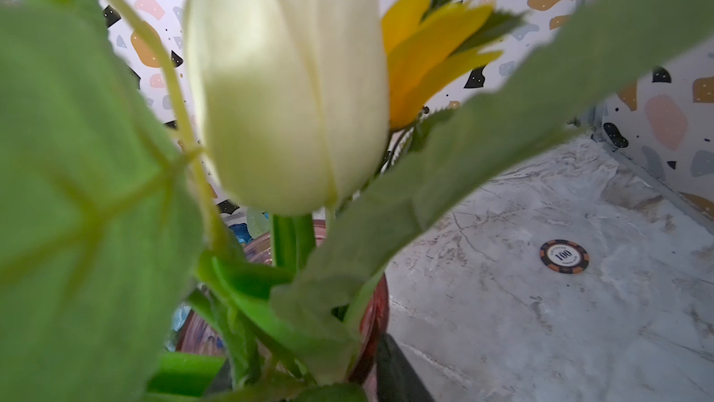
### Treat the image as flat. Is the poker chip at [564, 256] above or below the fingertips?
The poker chip at [564, 256] appears above the fingertips in the image.

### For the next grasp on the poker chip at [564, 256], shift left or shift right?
Right!

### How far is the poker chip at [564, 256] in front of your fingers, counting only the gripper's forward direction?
That'd be 7.3in.

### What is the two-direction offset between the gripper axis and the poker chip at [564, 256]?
Move the gripper 10.1in to the right and 4.6in down.

